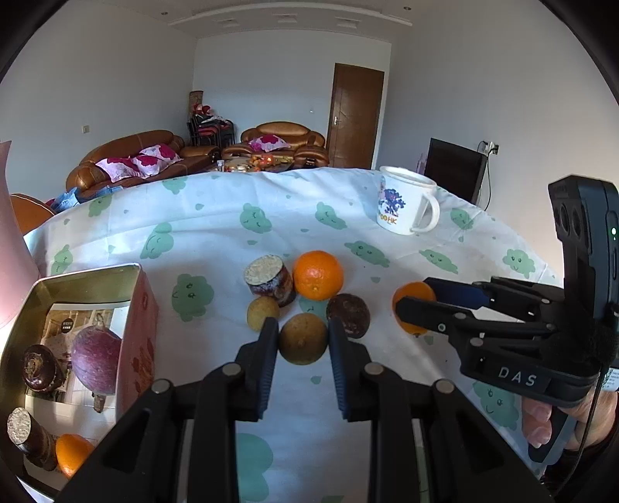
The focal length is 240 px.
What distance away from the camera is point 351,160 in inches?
155.43

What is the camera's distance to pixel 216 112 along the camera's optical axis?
3431 millimetres

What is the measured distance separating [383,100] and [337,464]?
15.060ft

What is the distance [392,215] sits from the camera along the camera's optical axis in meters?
0.356

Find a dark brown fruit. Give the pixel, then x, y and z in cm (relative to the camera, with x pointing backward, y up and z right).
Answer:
(348,315), at (-18.1, -4.0, 3.6)

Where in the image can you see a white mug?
(406,207)

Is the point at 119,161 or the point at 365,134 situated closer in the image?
the point at 119,161

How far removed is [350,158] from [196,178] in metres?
4.147

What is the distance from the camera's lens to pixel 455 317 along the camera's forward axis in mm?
110

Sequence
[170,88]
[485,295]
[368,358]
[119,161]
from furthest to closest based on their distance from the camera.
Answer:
[170,88], [119,161], [485,295], [368,358]

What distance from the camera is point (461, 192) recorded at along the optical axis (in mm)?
1252

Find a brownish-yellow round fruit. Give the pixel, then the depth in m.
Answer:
[303,337], 0.108 m

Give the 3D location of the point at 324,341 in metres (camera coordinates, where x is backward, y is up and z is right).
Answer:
(-0.111, -0.038, 0.011)

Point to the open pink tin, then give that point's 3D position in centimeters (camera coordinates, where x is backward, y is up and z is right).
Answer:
[141,310], at (-14.7, -3.4, -12.2)

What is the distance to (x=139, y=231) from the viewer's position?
0.270 metres

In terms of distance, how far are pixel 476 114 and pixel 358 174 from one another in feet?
6.050

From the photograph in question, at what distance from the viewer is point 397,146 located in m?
3.002

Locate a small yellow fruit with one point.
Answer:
(262,312)

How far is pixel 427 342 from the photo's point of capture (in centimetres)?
18.6

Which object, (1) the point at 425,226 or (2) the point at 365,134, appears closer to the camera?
(1) the point at 425,226

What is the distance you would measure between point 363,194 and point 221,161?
1.621 meters

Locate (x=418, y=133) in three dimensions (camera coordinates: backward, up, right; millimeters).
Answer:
(-2339, 1624, 1424)
